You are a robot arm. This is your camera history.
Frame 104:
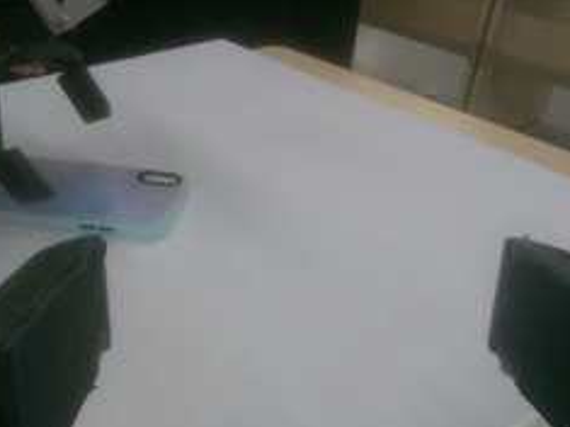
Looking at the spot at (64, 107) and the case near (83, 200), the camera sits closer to the case near (83, 200).
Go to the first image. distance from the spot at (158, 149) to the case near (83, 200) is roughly 9.2 centimetres
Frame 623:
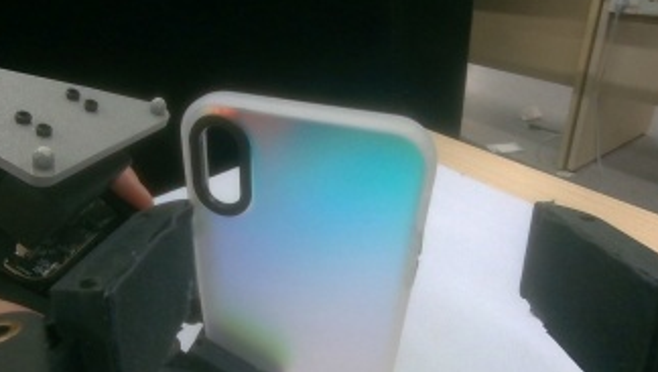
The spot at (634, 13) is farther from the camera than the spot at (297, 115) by 124.0 centimetres.
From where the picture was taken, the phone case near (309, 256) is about 14.3 centimetres away.
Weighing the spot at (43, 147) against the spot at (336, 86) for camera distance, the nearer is the spot at (43, 147).
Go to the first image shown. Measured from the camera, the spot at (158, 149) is 43.3 centimetres away.
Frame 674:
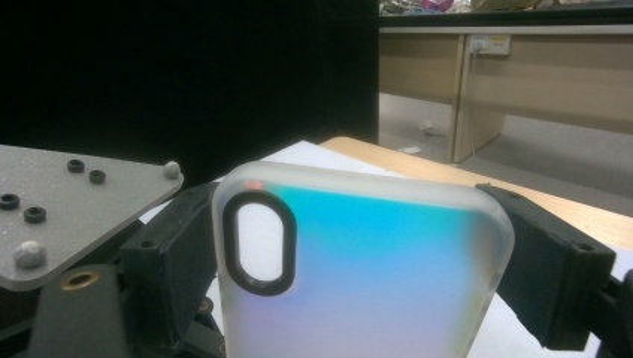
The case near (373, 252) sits 7.9 centimetres from the camera.
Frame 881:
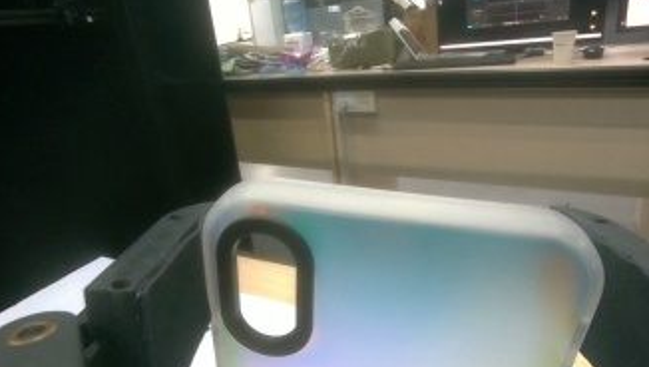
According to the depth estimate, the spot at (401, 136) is 169.0 centimetres from the camera.
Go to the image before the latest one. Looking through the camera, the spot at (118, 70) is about 96.8 centimetres away.
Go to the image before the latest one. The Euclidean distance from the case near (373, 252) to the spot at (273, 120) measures 144.0 centimetres.
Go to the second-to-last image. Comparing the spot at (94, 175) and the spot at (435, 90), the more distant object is the spot at (435, 90).
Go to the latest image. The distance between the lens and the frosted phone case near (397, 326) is 8.1 centimetres.
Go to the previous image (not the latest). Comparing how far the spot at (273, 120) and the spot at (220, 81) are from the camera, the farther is the spot at (273, 120).
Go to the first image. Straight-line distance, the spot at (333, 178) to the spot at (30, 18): 23.1 centimetres.
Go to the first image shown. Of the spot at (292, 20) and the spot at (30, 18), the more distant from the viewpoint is the spot at (292, 20).
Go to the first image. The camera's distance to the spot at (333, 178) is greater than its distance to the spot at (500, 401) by 16.6 centimetres.
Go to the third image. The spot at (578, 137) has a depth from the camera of 193.0 centimetres.
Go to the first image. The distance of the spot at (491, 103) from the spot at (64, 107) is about 167.1 centimetres.
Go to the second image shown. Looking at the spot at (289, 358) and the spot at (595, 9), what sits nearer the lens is the spot at (289, 358).
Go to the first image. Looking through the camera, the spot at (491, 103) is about 186.1 centimetres away.
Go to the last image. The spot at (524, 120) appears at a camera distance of 146.0 centimetres.
